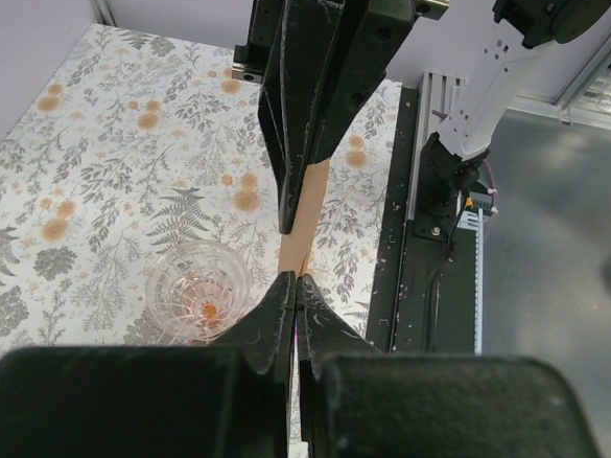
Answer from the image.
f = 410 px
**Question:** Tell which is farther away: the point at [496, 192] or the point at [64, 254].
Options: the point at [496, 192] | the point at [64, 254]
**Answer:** the point at [496, 192]

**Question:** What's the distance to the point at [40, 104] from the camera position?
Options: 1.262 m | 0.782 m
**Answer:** 0.782 m

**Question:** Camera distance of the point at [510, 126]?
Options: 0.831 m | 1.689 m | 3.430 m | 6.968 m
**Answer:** 0.831 m

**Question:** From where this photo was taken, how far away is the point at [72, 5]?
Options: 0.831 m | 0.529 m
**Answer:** 0.831 m

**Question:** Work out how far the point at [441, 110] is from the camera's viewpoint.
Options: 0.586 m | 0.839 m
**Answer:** 0.839 m

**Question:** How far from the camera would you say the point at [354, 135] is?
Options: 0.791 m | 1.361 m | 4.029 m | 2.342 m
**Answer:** 0.791 m

